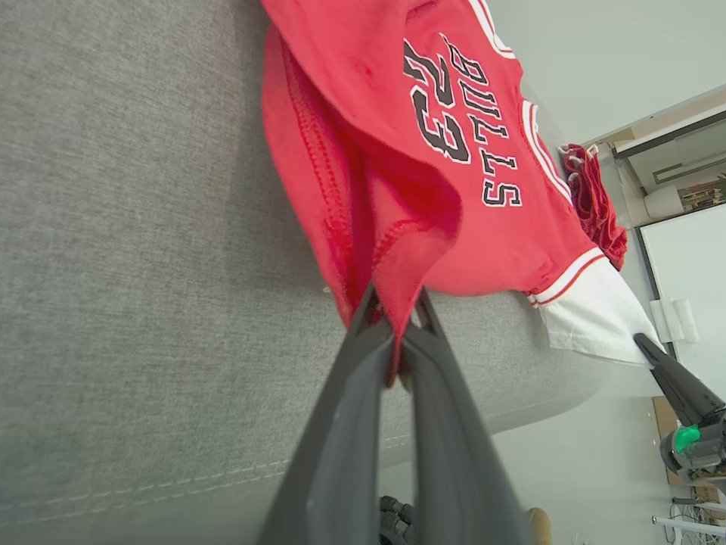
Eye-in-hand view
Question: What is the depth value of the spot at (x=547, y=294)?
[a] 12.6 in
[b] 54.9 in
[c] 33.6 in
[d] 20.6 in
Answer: a

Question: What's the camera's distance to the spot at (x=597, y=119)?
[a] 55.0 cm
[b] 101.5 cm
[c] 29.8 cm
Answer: b

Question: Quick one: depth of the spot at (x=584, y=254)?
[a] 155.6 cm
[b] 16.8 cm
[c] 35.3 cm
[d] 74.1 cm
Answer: c

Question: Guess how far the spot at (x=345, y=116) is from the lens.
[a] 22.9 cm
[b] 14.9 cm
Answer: b

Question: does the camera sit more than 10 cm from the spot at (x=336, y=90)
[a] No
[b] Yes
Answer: b

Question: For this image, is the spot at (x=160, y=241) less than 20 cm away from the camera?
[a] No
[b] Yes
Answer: b

